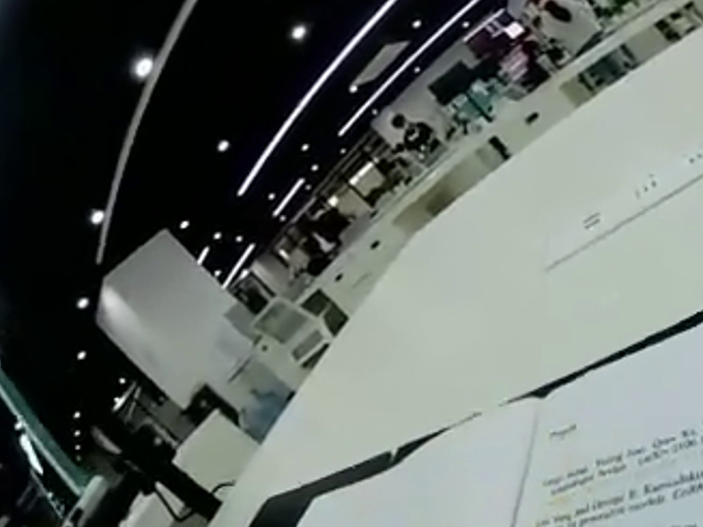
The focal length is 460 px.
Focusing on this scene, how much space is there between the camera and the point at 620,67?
3.479 meters

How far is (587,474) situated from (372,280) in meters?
2.607

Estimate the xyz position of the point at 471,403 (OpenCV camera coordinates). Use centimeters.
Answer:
(6.2, 7.1, 22.0)

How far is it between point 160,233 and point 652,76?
5.112 metres

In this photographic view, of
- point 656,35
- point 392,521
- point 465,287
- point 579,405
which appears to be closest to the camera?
point 579,405

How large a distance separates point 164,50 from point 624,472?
3.244 meters

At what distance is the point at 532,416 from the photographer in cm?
15.7

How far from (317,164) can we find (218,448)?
452.6cm

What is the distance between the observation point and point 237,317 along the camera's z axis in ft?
12.689

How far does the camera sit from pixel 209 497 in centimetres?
53.6

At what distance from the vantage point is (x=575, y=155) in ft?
1.564

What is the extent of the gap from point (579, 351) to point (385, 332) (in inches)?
13.30

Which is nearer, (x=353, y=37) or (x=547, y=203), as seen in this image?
(x=547, y=203)

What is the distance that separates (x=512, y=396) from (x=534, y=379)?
13mm

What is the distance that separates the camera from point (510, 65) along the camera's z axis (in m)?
4.256

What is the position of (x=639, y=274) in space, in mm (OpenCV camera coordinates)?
(136, 0, 186)

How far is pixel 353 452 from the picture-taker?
29.5 centimetres

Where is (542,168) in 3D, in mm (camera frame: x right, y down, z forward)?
(243, -133, 552)

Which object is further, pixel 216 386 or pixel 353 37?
pixel 353 37

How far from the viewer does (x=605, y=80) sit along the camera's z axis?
11.847 feet

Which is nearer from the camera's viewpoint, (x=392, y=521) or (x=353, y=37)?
(x=392, y=521)

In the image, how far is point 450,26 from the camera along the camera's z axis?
5690mm

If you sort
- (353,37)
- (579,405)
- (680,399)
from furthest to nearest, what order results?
1. (353,37)
2. (579,405)
3. (680,399)
